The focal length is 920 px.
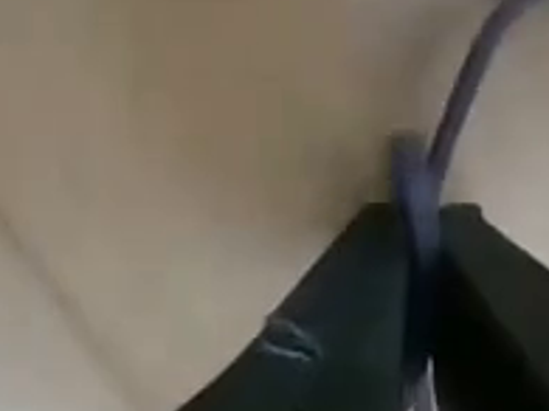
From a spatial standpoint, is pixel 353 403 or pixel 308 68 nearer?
pixel 353 403

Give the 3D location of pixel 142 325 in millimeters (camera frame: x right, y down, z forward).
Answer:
(-16, 14, 118)

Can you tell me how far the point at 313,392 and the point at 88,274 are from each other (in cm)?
5.5

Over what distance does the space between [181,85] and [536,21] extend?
42mm

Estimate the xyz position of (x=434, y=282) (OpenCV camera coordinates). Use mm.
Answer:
(17, 8, 95)

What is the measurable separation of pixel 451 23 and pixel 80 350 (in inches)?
2.39

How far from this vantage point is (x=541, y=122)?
0.358ft

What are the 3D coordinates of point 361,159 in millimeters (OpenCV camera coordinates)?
(11, -6, 110)

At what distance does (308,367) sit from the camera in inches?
2.70

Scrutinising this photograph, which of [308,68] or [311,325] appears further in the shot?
[308,68]

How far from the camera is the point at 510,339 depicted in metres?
0.074

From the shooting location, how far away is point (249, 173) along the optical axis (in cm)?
11.0

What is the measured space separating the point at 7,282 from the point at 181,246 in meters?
0.021

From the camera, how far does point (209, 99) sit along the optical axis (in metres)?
0.105

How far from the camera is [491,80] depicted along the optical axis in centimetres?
10.6

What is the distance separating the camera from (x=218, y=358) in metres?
0.121

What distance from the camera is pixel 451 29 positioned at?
10.3 centimetres

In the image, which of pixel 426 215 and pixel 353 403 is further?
pixel 426 215

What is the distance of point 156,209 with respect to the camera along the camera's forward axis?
0.111 meters
